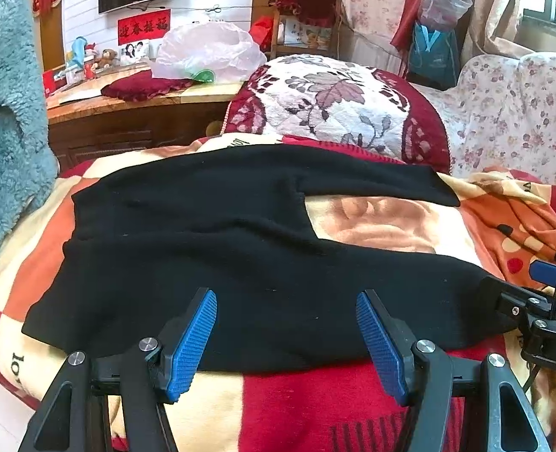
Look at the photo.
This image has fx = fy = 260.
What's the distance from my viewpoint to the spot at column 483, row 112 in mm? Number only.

505

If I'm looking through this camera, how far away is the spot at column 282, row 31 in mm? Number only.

1199

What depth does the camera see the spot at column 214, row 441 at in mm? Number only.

132

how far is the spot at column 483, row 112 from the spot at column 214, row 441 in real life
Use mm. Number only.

852

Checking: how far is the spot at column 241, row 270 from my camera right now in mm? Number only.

210

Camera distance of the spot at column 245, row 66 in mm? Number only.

713

